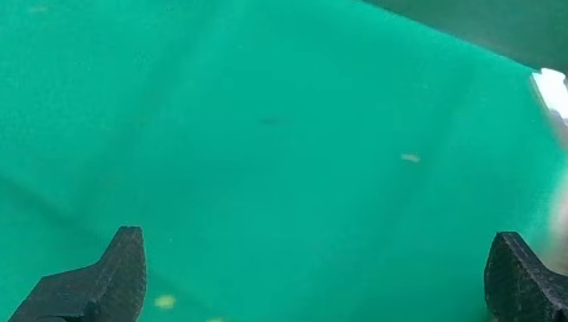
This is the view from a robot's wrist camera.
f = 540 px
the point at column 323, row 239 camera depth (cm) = 45
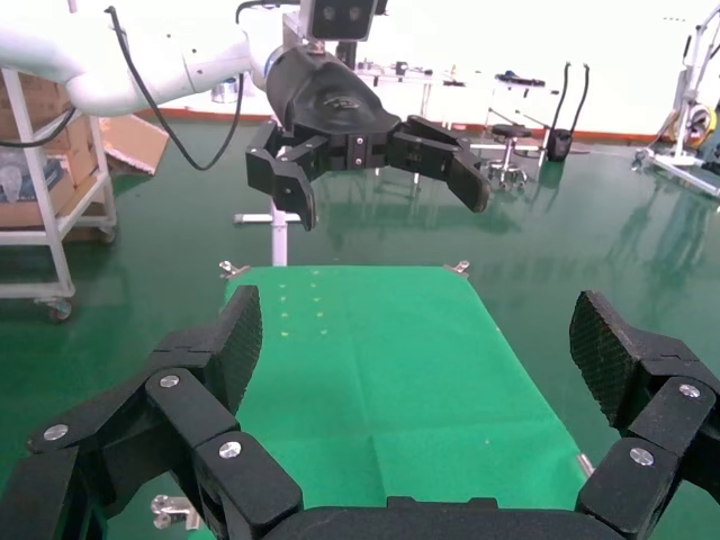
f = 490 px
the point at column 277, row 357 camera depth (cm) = 92
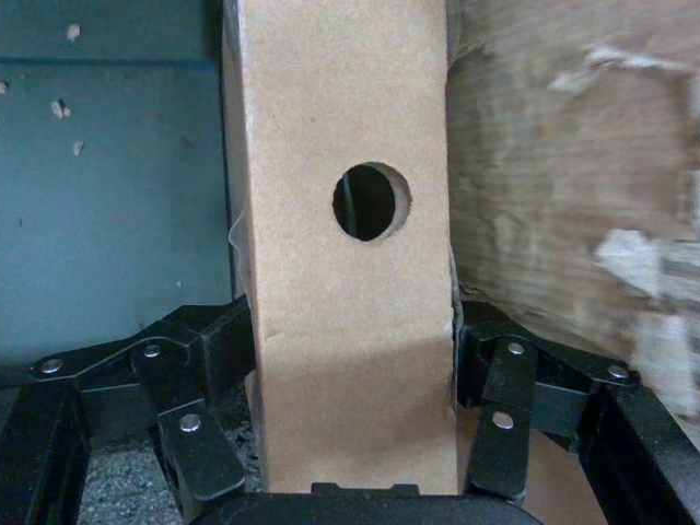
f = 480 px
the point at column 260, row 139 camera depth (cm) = 11
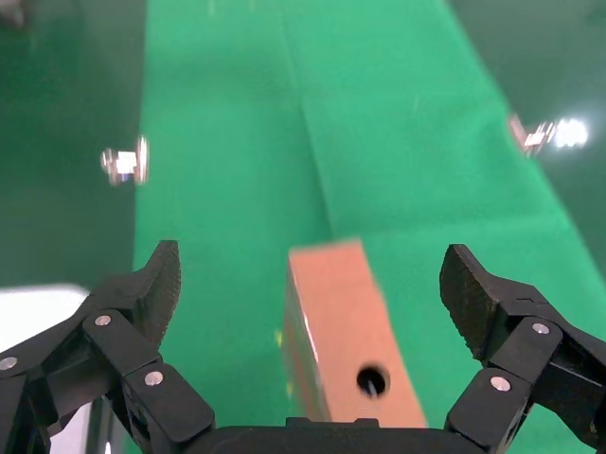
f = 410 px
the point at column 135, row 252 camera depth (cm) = 50
